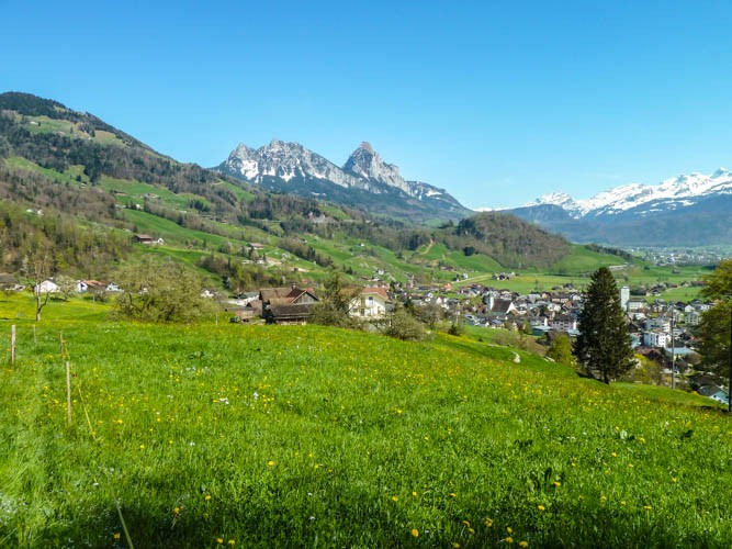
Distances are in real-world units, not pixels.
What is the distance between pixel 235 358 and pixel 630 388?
154 ft

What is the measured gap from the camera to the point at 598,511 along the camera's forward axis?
611 centimetres

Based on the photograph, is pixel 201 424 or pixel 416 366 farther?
pixel 416 366

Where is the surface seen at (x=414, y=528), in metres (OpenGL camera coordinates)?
(0.60, -3.14, -5.36)

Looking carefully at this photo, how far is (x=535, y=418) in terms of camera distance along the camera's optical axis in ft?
36.3

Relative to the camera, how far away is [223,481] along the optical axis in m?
6.45

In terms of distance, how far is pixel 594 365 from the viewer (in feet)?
218

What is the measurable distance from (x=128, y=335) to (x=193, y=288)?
2972cm

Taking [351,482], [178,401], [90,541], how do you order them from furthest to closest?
[178,401] → [351,482] → [90,541]

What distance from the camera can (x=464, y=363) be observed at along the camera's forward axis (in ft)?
73.3

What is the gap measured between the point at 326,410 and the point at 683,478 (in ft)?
24.5

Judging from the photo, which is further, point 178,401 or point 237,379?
point 237,379

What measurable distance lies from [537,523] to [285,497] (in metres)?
3.39

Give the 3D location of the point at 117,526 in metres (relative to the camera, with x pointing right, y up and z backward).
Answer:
(-2.82, -2.86, -4.93)

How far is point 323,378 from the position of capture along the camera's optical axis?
562 inches

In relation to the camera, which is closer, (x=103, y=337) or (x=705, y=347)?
(x=103, y=337)

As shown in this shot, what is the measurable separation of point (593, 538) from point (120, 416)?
9007 millimetres

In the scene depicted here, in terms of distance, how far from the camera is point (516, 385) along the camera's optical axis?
15.9m

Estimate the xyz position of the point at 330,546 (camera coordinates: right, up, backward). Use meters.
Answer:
(-0.40, -3.06, -4.88)

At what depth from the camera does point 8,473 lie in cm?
546

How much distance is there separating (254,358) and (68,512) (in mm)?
11901

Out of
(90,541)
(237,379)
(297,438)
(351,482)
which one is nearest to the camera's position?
(90,541)

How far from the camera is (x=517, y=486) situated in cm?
694
